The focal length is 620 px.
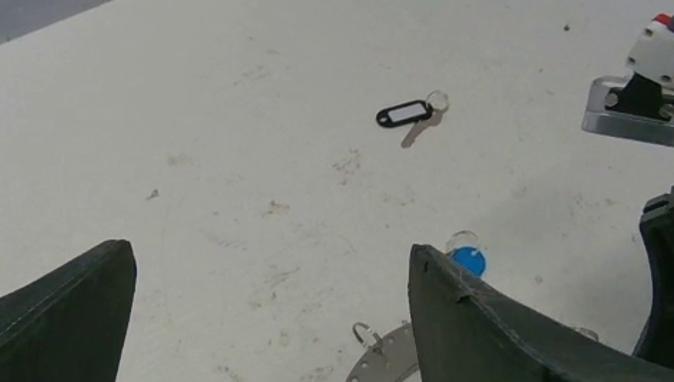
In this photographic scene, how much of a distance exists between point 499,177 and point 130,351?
290 mm

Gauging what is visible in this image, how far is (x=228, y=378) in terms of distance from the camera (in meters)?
0.37

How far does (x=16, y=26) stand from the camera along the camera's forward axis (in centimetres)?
64.0

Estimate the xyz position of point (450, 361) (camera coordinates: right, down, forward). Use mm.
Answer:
(20, 30, 111)

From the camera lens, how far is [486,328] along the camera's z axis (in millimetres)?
93

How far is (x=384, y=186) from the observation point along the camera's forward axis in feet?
1.54

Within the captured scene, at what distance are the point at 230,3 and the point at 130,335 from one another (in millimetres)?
384

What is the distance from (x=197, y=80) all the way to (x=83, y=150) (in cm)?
12.2

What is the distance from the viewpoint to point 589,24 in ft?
1.97

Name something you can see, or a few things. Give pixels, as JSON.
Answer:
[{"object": "blue tag", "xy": [469, 257]}]

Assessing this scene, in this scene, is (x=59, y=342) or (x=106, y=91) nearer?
(x=59, y=342)

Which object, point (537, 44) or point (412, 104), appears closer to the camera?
point (412, 104)

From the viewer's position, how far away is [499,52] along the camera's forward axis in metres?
0.57

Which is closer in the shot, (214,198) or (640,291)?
(640,291)

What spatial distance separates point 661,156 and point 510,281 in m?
0.17

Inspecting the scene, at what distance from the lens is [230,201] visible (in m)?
0.46

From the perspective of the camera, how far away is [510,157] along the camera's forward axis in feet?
1.60

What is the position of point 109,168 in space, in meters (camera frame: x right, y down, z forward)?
(-0.184, -0.018, 0.485)
